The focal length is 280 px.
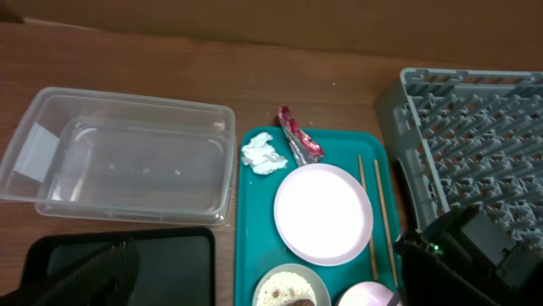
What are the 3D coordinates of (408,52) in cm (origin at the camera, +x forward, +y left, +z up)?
(71.2, -35.4, 26.4)

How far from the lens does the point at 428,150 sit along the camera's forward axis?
49.5 centimetres

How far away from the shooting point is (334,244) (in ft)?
1.64

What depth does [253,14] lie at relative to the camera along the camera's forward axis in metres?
0.60

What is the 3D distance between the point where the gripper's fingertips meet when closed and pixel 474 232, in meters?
0.27

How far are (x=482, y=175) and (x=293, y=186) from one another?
0.42 meters

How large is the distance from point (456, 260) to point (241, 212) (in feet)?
1.07

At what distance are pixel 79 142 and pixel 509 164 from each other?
0.89 metres

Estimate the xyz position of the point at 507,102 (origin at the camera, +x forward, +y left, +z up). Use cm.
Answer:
(65.9, -56.9, 12.4)

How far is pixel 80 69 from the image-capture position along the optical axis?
57.7cm

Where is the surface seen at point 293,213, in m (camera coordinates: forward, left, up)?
(0.511, -0.040, -0.111)

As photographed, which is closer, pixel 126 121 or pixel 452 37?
pixel 126 121

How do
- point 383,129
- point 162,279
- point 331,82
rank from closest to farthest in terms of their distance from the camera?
1. point 162,279
2. point 383,129
3. point 331,82

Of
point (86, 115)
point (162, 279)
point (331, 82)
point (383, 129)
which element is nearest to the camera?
point (162, 279)

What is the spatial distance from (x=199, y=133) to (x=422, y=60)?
613mm

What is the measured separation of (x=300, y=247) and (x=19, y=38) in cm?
72.8

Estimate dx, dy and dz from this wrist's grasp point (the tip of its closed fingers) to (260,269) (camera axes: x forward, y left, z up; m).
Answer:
(0.374, 0.019, -0.162)

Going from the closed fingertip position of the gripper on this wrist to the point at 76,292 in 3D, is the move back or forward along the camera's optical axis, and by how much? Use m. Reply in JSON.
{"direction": "back", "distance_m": 0.030}

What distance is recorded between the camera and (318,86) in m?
0.65

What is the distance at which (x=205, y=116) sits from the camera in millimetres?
487

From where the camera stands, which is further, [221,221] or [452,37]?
[452,37]

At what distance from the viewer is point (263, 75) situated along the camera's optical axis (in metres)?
0.64

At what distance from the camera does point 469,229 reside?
27.3 centimetres

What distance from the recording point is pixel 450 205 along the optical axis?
0.56 m

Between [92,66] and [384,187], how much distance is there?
665mm

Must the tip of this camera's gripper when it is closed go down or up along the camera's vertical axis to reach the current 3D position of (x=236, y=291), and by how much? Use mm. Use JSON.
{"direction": "down", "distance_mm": 188}

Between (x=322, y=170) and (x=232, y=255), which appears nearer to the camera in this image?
(x=232, y=255)
